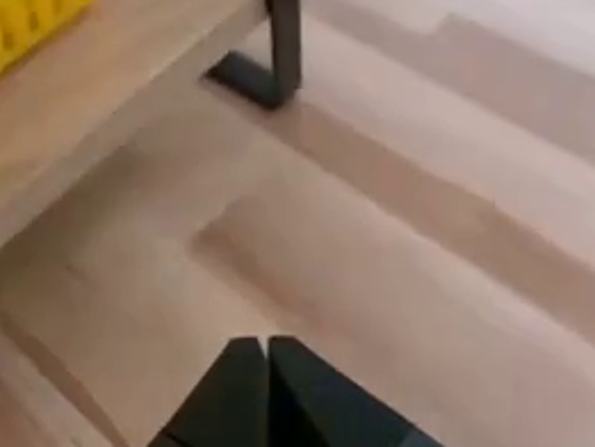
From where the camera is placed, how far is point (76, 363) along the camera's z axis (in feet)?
0.563

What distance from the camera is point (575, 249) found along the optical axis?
190 millimetres

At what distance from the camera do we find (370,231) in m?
0.193

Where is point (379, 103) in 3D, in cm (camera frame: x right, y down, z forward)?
(2.2, -3.4, 21.6)

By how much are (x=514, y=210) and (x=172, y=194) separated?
8.8 cm

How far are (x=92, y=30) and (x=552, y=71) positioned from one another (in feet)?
0.426

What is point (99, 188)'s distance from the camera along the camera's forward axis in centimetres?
20.0

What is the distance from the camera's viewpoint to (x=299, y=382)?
0.088 m

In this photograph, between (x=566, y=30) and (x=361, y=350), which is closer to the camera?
(x=361, y=350)

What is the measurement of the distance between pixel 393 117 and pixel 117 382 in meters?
0.105

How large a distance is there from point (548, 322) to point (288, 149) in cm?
7.9

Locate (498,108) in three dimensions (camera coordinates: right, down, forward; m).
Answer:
(0.054, -0.032, 0.215)

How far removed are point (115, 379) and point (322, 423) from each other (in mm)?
104

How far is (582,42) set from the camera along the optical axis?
0.229 m

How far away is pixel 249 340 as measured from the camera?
104 mm

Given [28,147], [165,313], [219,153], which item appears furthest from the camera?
[219,153]

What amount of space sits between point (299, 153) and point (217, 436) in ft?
0.461

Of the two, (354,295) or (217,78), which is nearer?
(354,295)

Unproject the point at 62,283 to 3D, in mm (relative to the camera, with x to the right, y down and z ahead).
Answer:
(-60, 16, 184)

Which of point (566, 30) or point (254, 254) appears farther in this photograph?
point (566, 30)

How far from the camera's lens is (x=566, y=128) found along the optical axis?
211 millimetres

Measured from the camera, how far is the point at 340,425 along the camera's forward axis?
77 mm

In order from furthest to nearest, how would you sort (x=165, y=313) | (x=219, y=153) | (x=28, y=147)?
(x=219, y=153)
(x=165, y=313)
(x=28, y=147)
